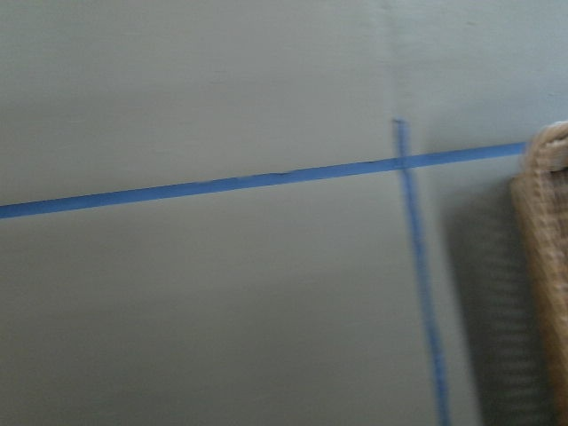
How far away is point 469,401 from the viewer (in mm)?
328

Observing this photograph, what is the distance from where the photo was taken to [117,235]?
315mm

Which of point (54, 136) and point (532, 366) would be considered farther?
point (532, 366)

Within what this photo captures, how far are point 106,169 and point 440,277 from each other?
0.900ft

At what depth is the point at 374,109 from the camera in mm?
333

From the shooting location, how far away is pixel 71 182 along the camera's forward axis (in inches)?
12.30

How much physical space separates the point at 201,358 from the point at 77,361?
0.09 meters

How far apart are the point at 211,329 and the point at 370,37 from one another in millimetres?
265

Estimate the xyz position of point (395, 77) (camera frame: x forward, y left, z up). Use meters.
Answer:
(0.334, -0.090, 0.112)

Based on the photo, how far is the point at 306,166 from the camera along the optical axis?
328mm

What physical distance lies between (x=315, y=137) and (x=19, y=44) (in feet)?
0.77

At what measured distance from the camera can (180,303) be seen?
0.32 meters

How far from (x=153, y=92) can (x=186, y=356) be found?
0.674ft

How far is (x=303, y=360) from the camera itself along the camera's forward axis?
0.33 meters

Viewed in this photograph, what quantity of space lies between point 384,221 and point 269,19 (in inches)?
7.25

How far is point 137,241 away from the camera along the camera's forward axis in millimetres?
317

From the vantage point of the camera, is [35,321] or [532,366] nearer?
[35,321]

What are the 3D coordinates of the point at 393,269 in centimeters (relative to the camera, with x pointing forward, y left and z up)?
(32.9, -8.7, -4.3)

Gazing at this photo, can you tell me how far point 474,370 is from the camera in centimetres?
32.9

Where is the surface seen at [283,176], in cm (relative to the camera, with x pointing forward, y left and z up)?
(32.6, 0.1, 3.1)

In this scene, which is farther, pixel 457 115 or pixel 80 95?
pixel 457 115
